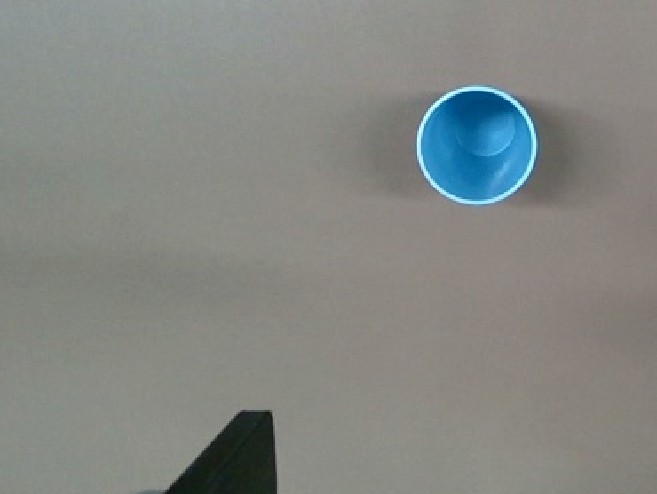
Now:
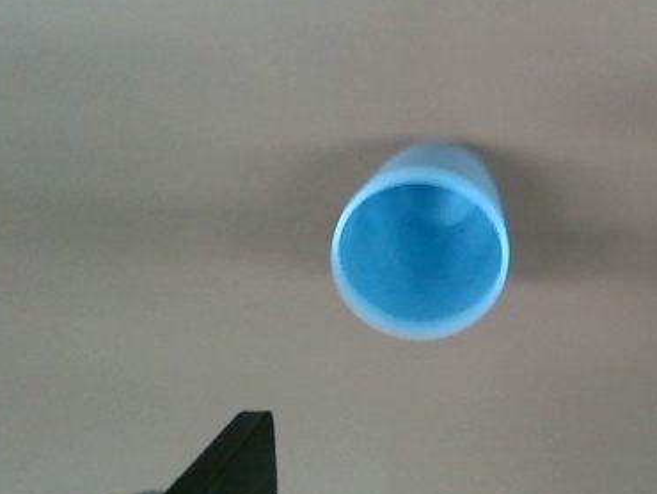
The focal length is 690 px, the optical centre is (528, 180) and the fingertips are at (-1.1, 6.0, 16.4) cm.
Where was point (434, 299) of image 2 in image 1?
[481, 188]
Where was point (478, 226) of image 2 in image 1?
[514, 151]
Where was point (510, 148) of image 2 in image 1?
[541, 96]
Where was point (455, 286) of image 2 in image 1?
[496, 181]
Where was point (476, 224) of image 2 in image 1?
[513, 145]
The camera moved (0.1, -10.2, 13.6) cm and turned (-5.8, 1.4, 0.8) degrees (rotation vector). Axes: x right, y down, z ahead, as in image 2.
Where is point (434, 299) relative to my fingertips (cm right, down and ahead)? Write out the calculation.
Match in image 1: (481, 188)
Lens distortion: small
Corrected for the turn = (481, 188) rotated by (5.8, -1.4, -0.8) degrees = (463, 119)
Shift in y = 119 − 299 = -180 px
Pixels from centre = 119 − 180 = -61 px
Depth = (focal length × move down − pixels from centre × move ahead) / shift = (690 × (-10.2) − (-61) × 13.6) / (-180) = (-7038 − (-829.6)) / (-180) = -6208.4 / (-180) = 34.5 cm
Right of the camera = (x − centre x) × depth / focal length = (434 − 528) × 34.5 / 690 = -4.7 cm
Down from the camera = (y − centre y) × depth / focal length = (299 − 180) × 34.5 / 690 = 6.0 cm
Offset = (right, down, depth) − fingertips = (-4.7, 6.0, 34.5) − (-1.1, 6.0, 16.4) = (-3.6, 0.0, 18.1) cm
If I closed now, would that point be between the fingertips? no
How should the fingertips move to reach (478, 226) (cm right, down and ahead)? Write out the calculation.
Match in image 1: (514, 151)
Lens distortion: small
Corrected for the turn = (514, 151) rotated by (5.8, -1.4, -0.8) degrees = (496, 81)
Shift in y = 81 − 226 = -145 px
Pixels from centre = 81 − 180 = -99 px
Depth = (focal length × move down − pixels from centre × move ahead) / shift = (690 × (-10.2) − (-99) × 13.6) / (-145) = (-7038 − (-1346.4)) / (-145) = -5691.6 / (-145) = 39.3 cm
Right of the camera = (x − centre x) × depth / focal length = (478 − 528) × 39.3 / 690 = -2.8 cm
Down from the camera = (y − centre y) × depth / focal length = (226 − 180) × 39.3 / 690 = 2.6 cm
Offset = (right, down, depth) − fingertips = (-2.8, 2.6, 39.3) − (-1.1, 6.0, 16.4) = (-1.7, -3.4, 22.9) cm
If I closed now, would that point be between the fingertips? no
